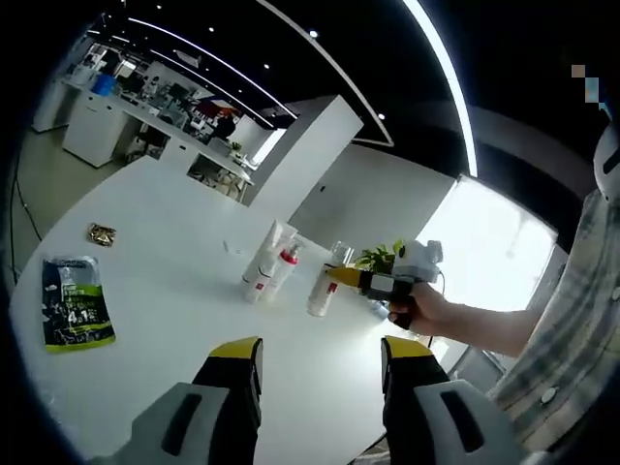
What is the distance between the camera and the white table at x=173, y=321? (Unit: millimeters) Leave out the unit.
234

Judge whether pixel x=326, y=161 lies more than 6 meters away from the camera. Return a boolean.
False

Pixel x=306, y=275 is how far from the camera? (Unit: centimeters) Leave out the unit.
80.7

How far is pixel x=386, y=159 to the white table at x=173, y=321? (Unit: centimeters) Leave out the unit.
358.6

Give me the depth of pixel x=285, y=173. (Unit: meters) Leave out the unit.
2.689

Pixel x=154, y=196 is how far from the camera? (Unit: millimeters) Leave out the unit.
463

